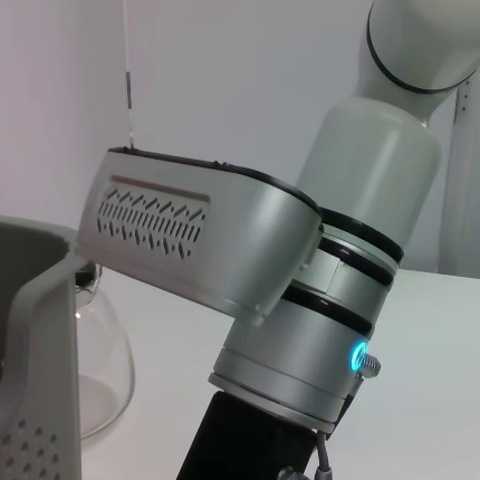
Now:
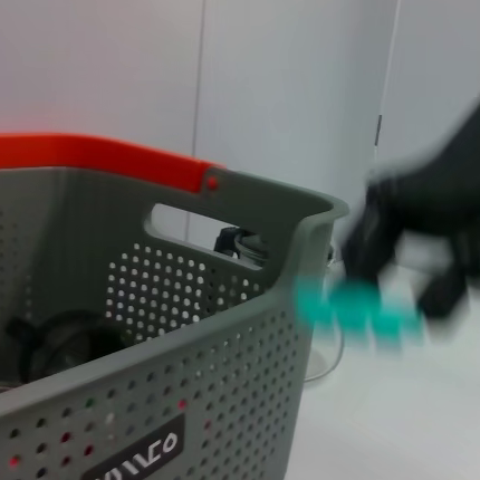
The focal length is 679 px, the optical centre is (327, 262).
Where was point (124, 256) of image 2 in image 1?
out of view
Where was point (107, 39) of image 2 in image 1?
out of view
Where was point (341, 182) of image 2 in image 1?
[96, 162]
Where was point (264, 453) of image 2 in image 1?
out of view
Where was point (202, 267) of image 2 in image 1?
out of view
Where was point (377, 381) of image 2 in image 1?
[183, 405]
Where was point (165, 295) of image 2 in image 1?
out of view
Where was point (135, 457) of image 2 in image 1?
out of view
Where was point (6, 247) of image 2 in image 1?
out of view
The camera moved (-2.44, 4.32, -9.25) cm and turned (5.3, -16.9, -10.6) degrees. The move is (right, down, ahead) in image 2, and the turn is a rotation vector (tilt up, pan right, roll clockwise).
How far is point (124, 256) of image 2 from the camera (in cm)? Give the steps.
Same point in image 1: out of view, so can't triangulate
Depth ≈ 51.2 cm
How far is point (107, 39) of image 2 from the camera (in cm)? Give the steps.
Same point in image 1: out of view, so can't triangulate
Depth ≈ 52.3 cm
